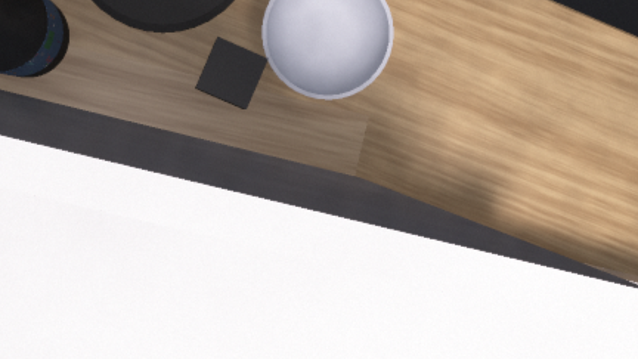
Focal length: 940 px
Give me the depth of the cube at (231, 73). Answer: 638 millimeters
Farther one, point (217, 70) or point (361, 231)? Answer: Point (217, 70)
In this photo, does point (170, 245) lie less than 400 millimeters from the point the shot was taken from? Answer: Yes
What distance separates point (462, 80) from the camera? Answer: 703 millimeters
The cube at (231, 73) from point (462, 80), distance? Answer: 179 millimeters
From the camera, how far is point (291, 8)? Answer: 672 millimeters
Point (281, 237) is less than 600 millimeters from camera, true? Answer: Yes
